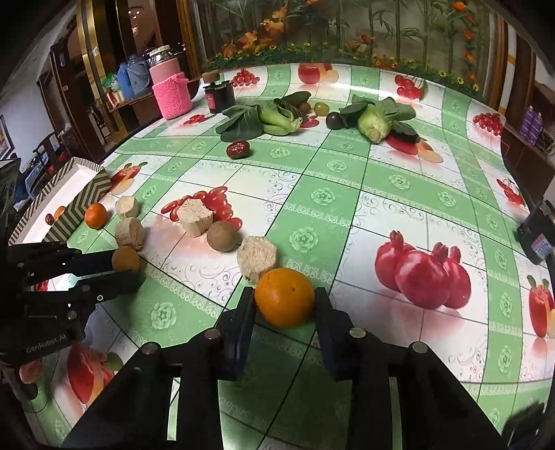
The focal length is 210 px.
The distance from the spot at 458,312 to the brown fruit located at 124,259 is 25.4 centimetres.
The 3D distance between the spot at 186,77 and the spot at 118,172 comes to 126.1 centimetres.
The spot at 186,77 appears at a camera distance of 108.7 centimetres.
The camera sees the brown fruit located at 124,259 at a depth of 13.6 centimetres.
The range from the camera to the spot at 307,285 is 10.6 centimetres.
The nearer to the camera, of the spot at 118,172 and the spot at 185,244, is the spot at 185,244.
